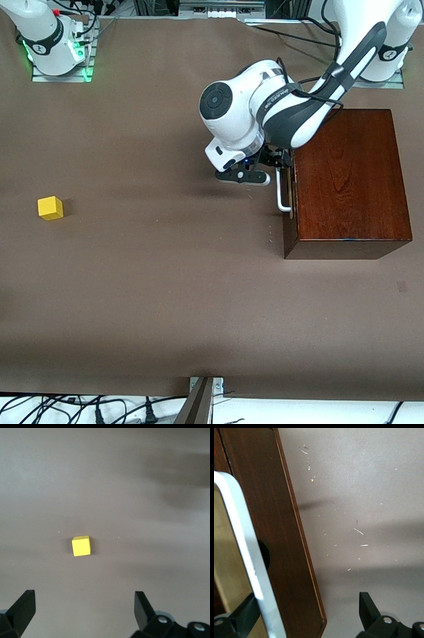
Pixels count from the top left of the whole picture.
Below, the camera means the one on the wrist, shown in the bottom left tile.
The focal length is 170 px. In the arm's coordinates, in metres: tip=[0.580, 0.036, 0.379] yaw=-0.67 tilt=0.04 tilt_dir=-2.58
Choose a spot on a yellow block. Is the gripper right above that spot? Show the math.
Yellow block: at (81, 546)
Spot straight below the gripper: (95, 533)
Error right in the image ≈ -0.038 m
Error up in the image ≈ -0.030 m
Image right, in the arm's axes = (cos(yaw), sin(yaw)) = (cos(-0.67), sin(-0.67)) = (0.784, -0.621)
Image up, in the arm's axes = (-sin(yaw), cos(yaw)) = (0.621, 0.784)
Move = error right × image right + error up × image up = -0.038 × (0.784, -0.621) + (-0.030) × (0.621, 0.784) = (-0.048, 0.000) m
New position = tip + move = (0.580, 0.036) + (-0.048, 0.000) = (0.532, 0.036) m
Distance to move = √((-0.048)² + 0.000²) = 0.048 m
Lined up (within 0.02 m)? 0.048 ≥ 0.02, so no
